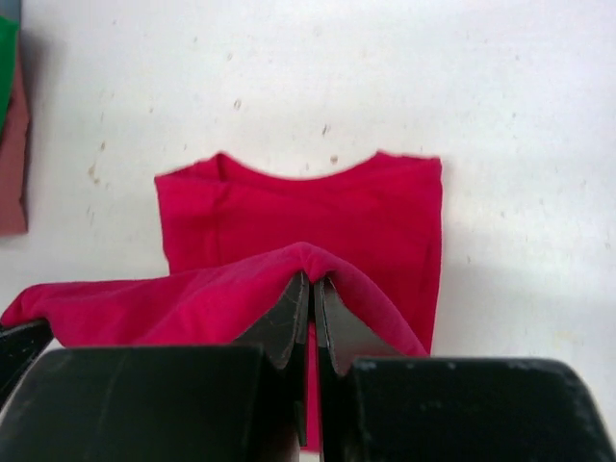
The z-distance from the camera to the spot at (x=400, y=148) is 298 millimetres.
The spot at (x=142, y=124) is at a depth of 376 millimetres.
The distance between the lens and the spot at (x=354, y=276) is 150 millimetres.
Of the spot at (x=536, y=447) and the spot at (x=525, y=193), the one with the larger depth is the spot at (x=525, y=193).
